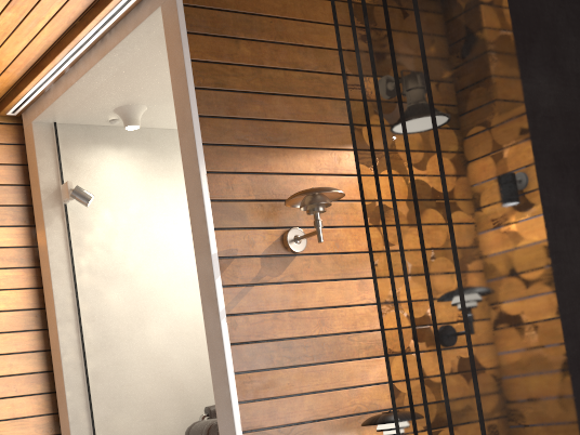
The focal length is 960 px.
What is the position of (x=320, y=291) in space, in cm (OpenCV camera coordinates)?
(15, 36, 469)

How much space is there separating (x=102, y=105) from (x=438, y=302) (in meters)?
4.47

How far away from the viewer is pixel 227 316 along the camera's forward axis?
4.36 m

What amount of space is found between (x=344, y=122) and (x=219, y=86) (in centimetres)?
75

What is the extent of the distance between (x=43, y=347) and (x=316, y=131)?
2.31 meters

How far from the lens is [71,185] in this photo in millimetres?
5965

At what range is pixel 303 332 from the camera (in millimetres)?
4569

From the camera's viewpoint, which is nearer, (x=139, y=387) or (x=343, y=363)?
(x=343, y=363)

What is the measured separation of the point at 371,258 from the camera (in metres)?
1.95

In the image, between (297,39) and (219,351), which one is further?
(297,39)

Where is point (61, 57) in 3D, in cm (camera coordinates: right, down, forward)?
(-126, -87, 535)

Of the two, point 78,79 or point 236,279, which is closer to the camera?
point 236,279

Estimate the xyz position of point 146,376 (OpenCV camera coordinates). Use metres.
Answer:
(-0.92, 1.02, 6.08)

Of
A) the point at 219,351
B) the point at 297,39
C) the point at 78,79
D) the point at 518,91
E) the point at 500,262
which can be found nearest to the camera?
the point at 500,262

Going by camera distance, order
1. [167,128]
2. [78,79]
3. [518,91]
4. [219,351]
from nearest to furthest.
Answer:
[518,91] < [219,351] < [78,79] < [167,128]

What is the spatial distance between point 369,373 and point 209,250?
1.05 meters

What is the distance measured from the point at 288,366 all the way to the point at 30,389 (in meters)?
2.11

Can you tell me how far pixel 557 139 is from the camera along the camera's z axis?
2.01 metres

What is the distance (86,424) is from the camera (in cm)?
576

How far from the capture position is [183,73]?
4.55 meters

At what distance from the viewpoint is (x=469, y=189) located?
5.96ft

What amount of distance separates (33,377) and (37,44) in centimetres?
201

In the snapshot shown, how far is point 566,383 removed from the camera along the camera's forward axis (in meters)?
1.86
